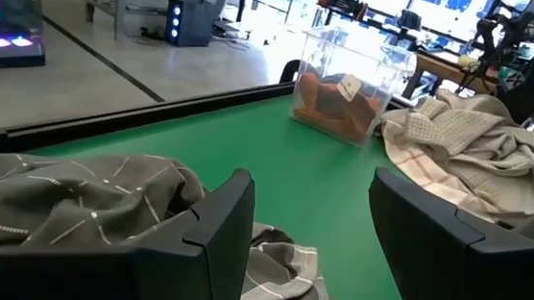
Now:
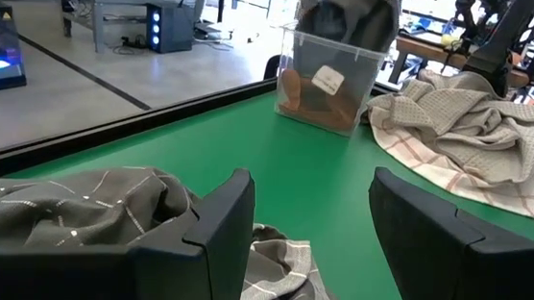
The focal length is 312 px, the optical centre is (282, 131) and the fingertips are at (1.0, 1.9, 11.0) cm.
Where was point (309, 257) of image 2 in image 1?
[315, 264]
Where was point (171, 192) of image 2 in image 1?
[187, 185]
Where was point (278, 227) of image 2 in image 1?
[285, 231]
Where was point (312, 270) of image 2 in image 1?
[318, 277]
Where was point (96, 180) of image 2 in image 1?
[117, 165]
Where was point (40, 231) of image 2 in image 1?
[62, 209]
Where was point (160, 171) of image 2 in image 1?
[179, 163]
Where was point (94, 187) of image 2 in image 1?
[114, 172]
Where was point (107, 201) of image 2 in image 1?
[125, 187]
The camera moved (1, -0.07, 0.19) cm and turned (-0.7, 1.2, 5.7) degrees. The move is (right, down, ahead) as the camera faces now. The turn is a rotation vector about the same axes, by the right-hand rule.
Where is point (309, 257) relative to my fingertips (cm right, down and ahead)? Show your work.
In image 1: (315, 264)
Lens distortion: small
Without the rotation = (315, 264) rotated by (0.7, -1.2, -5.7) degrees = (321, 256)
Shift in x = 321 - 309 = 12 px
Pixels from centre = 321 - 282 = 39 px
Depth = (focal length * move right - pixels from centre * move ahead) / shift = (312 * 1 - 39 * 0.19) / 12 = (312 - 7.41) / 12 = 304.59 / 12 = 25.4 cm
Right of the camera = (x - centre x) * depth / focal length = (309 - 282) * 25.4 / 312 = 2.2 cm
Down from the camera = (y - centre y) * depth / focal length = (257 - 131) * 25.4 / 312 = 10.3 cm
Offset = (right, down, depth) - fingertips = (2.2, 10.3, 25.4) - (1.0, 1.9, 11.0) = (1.2, 8.4, 14.4) cm
Between the fingers? no
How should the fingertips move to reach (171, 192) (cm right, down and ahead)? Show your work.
In image 1: (187, 185)
Lens distortion: small
Without the rotation = (187, 185) rotated by (0.7, -1.2, -5.7) degrees = (186, 191)
Shift in x = 186 - 171 = 15 px
Pixels from centre = 186 - 282 = -96 px
Depth = (focal length * move right - pixels from centre * move ahead) / shift = (312 * 1 - (-96) * 0.19) / 15 = (312 - (-18.24)) / 15 = 330.24 / 15 = 22.0 cm
Right of the camera = (x - centre x) * depth / focal length = (171 - 282) * 22.0 / 312 = -7.8 cm
Down from the camera = (y - centre y) * depth / focal length = (192 - 131) * 22.0 / 312 = 4.3 cm
Offset = (right, down, depth) - fingertips = (-7.8, 4.3, 22.0) - (1.0, 1.9, 11.0) = (-8.8, 2.4, 11.0) cm
Between the fingers? no
